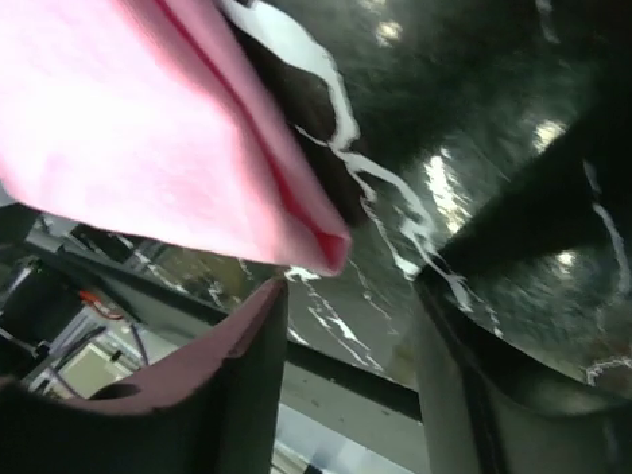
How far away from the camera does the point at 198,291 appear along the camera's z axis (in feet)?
1.015

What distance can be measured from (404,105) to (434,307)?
1.81 inches

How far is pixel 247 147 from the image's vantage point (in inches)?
4.50

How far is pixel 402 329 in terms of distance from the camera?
0.181 m

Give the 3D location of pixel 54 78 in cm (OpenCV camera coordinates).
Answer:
(-6.9, -4.2, 14.3)

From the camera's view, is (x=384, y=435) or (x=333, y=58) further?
(x=384, y=435)

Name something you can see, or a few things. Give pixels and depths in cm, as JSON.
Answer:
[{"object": "light pink t-shirt", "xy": [81, 69], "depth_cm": 12.9}]

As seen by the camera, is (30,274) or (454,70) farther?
(30,274)

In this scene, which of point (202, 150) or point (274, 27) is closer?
point (274, 27)

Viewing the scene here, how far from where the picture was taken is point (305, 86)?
0.107 m

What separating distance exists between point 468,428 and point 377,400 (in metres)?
0.212

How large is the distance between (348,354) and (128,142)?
0.139 metres

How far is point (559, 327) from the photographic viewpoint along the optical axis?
124mm

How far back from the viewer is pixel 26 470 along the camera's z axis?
0.039 meters

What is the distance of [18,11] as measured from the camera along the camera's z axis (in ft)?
0.409

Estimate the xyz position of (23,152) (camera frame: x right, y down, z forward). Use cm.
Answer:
(-11.1, -3.2, 20.8)

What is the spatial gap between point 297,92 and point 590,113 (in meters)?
0.059

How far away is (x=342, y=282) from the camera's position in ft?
0.584
